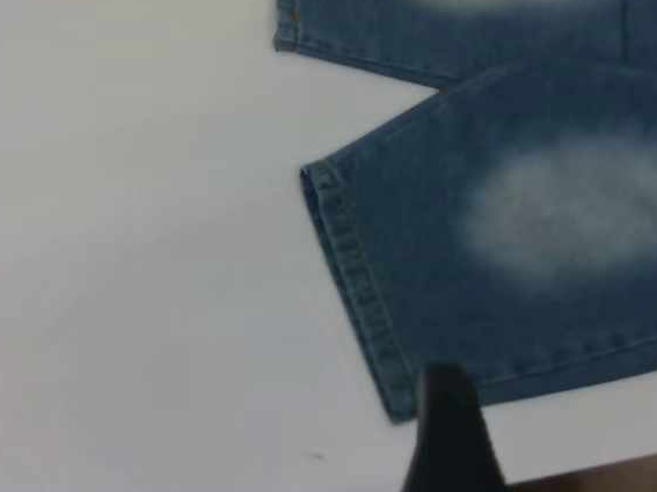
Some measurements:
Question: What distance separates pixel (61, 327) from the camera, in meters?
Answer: 0.443 m

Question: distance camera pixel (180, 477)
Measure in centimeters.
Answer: 40.2 cm

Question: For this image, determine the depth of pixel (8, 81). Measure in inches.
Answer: 20.8 in

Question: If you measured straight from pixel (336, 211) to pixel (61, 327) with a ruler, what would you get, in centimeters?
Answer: 18.7 cm

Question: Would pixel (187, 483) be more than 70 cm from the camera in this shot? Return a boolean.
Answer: false

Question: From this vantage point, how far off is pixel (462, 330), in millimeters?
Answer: 428 mm

